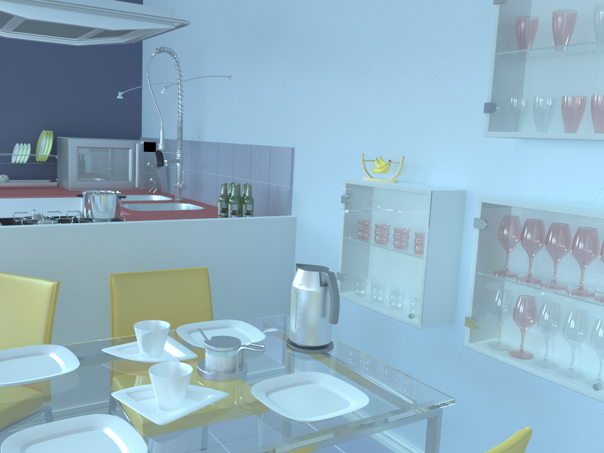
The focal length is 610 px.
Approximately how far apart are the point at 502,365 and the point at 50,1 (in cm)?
195

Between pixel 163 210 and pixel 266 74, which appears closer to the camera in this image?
pixel 266 74

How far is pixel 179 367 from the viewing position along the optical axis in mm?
1301

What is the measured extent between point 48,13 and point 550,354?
1977 mm

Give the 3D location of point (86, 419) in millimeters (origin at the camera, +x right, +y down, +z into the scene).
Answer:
(-415, 373, 1162)

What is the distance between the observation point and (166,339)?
154 centimetres

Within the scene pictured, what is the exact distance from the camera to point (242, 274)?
272 centimetres

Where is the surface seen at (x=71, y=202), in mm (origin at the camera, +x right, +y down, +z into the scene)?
(-1460, -154, 3809)

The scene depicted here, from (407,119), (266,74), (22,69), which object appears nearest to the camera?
(407,119)

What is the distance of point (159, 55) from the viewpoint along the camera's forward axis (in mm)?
4221

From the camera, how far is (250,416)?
4.11ft

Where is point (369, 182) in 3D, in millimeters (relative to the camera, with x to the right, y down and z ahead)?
(238, -156, 2155)

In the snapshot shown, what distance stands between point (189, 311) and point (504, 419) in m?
1.08

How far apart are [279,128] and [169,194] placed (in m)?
1.40

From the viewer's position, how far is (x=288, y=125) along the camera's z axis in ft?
9.42

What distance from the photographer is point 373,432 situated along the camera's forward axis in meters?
1.32

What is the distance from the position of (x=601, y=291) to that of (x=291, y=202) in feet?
5.33

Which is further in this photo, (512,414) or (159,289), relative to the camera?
(159,289)

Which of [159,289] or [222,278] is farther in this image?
[222,278]

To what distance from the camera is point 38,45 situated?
411 centimetres

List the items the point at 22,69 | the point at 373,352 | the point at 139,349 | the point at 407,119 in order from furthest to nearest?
the point at 22,69 → the point at 373,352 → the point at 407,119 → the point at 139,349

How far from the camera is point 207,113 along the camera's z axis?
3.61 m

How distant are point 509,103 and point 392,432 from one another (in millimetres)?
1333
